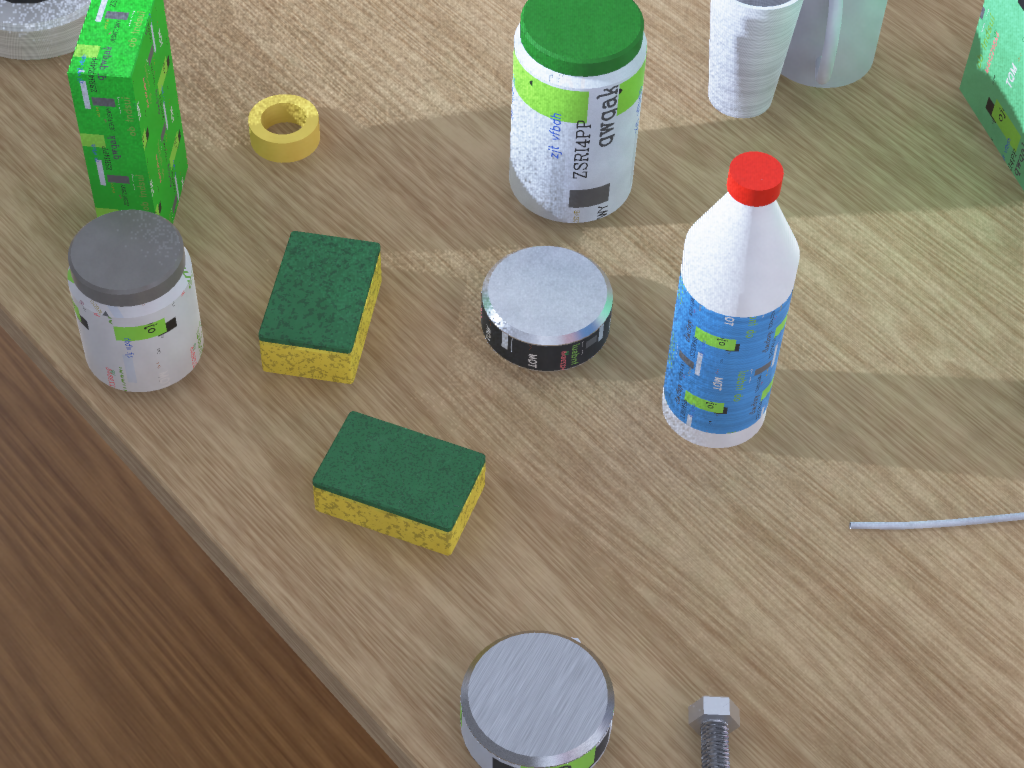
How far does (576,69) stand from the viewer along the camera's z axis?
1201 mm

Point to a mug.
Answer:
(834, 42)

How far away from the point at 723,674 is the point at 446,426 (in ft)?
0.786

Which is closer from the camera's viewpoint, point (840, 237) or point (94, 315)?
point (94, 315)

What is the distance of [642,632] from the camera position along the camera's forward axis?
1115 mm

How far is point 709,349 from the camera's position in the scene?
112.7cm

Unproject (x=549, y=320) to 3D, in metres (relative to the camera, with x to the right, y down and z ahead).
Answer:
(0.024, -0.040, 1.214)

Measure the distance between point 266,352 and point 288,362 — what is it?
1.5 centimetres

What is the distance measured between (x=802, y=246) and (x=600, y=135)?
0.169 meters

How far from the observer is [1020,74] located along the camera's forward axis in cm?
131.4

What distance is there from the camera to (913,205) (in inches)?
52.53

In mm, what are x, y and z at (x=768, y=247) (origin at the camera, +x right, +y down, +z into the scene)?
(144, -77, 1073)

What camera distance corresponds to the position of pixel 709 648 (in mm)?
1110

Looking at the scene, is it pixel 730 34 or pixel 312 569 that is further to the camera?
pixel 730 34

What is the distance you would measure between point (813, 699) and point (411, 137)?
0.510 meters

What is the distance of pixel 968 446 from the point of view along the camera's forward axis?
3.955 ft

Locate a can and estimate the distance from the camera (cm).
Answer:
[546, 308], 122.1 cm

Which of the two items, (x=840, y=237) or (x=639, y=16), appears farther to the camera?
(x=840, y=237)

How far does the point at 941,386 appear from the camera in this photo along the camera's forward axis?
1235 millimetres
